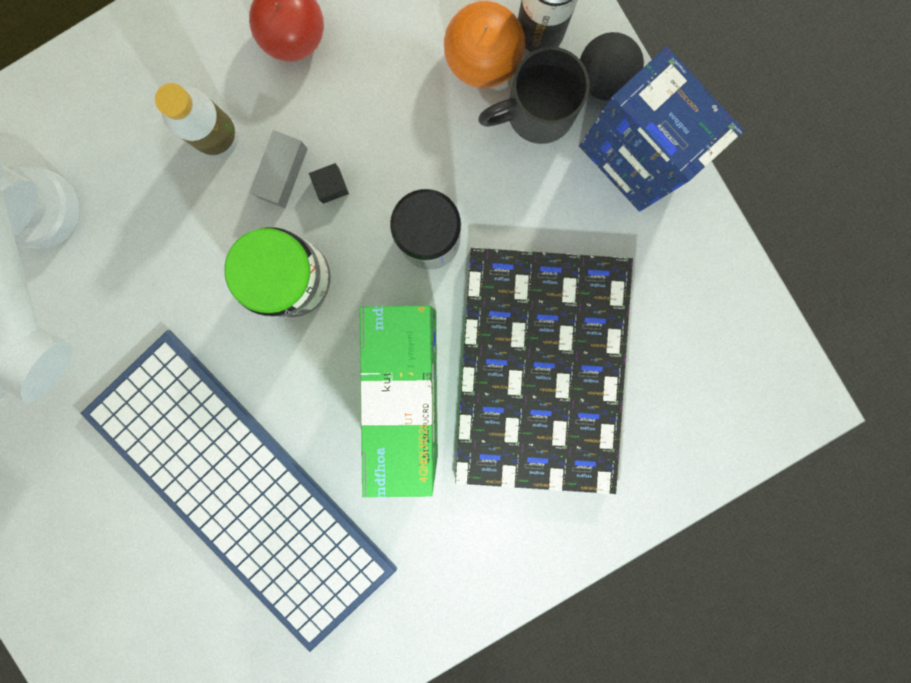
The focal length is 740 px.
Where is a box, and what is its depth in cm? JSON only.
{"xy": [658, 131], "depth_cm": 62.9}
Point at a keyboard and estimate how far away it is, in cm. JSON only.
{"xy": [239, 490], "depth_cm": 79.6}
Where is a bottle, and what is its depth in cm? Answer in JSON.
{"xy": [197, 120], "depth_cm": 70.0}
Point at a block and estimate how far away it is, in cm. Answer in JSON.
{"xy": [329, 183], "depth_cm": 77.6}
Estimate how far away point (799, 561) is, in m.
1.471
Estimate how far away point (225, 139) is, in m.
0.765
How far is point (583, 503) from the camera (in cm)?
81.1
